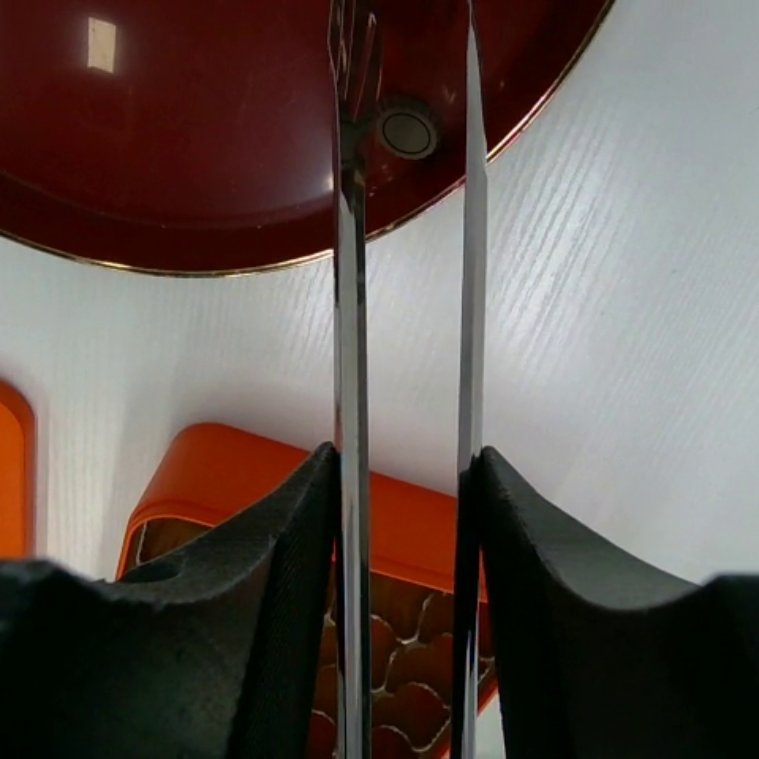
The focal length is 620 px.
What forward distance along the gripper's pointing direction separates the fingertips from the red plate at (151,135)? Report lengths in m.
0.123 meters
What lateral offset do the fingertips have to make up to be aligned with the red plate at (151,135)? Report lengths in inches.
Left by 3.6 inches
